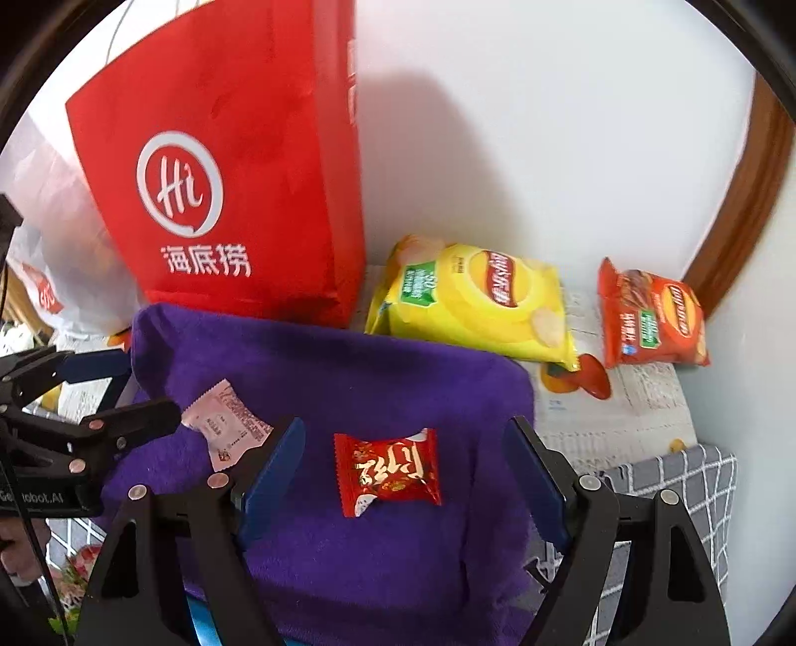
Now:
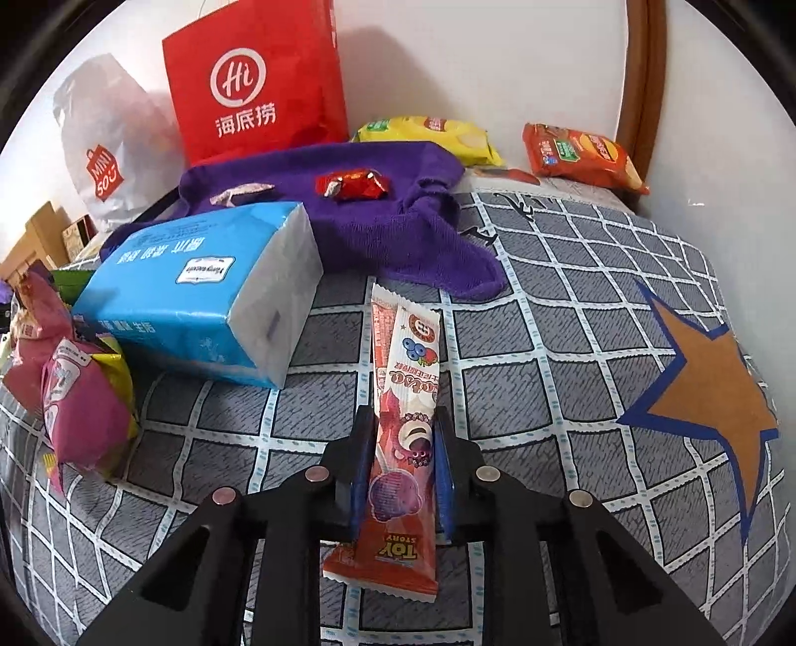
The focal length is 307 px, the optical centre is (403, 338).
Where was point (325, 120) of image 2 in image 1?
[334, 287]
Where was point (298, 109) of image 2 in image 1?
[289, 266]
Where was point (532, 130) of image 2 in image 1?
[613, 282]
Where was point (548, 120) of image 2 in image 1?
[631, 254]
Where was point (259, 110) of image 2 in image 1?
[223, 251]
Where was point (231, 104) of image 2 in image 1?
[176, 230]
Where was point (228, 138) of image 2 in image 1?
[183, 278]
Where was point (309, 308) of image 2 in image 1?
out of view
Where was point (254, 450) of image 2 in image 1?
out of view
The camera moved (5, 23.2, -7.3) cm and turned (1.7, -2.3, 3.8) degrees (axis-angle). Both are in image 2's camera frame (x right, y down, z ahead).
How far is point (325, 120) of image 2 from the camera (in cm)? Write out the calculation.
In image 1: (334, 287)
Lens distortion: too large to triangulate
Estimated depth ≈ 29.0 cm
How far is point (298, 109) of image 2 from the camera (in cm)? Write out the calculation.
In image 1: (289, 266)
Lens distortion: too large to triangulate
Estimated depth ≈ 27.1 cm
